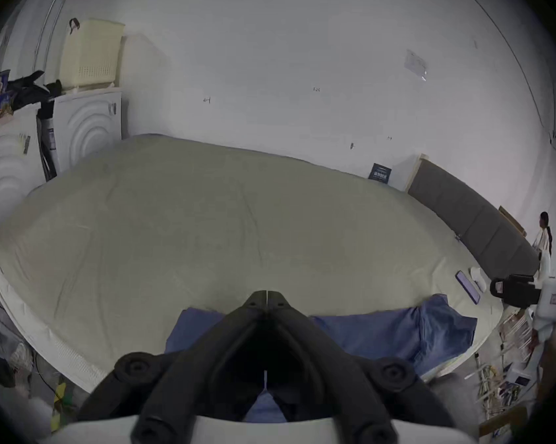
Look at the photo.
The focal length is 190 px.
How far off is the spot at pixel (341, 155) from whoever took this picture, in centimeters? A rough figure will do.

117cm from the camera.

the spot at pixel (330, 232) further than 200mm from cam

yes

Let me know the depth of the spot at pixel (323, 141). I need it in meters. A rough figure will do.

Depth: 1.11m.

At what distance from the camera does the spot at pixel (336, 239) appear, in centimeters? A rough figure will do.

That's 50cm.

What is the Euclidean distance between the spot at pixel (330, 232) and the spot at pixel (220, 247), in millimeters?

It's about 307mm.

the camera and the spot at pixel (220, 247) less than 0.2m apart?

no

